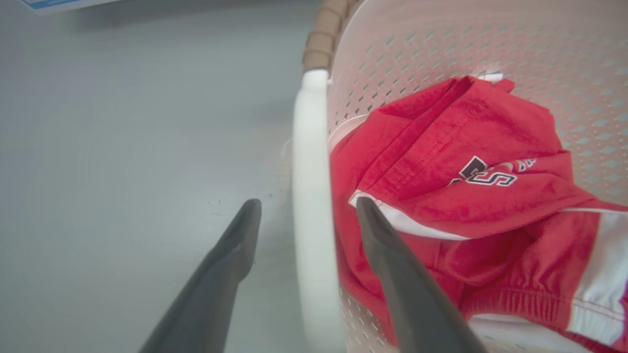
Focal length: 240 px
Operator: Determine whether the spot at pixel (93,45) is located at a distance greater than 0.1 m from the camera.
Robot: Yes
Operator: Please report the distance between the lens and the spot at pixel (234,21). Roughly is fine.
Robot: 0.23 m
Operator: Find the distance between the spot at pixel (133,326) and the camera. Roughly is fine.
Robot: 0.22 m
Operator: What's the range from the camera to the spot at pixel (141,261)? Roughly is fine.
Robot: 0.22 m
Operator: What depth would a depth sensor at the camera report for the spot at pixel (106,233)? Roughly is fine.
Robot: 0.22 m
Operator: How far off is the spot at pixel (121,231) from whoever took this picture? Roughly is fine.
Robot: 0.22 m
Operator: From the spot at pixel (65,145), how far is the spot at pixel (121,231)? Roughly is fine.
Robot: 0.10 m
